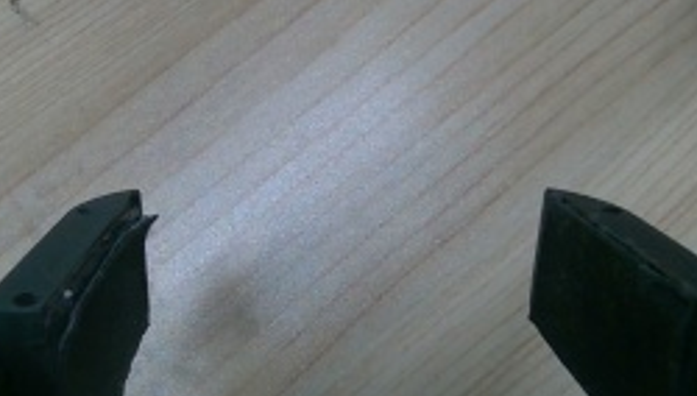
Q1. How far does the bench at (316, 112) lie from the point of view of this shot? A rough figure will do.
A1. 14 cm

Q2. From where this photo was taken, how far away is pixel (545, 171)? A rough figure will do.
A2. 14 cm

Q3. How far away from the viewer does pixel (204, 375) sit? A rough figure will do.
A3. 13 cm

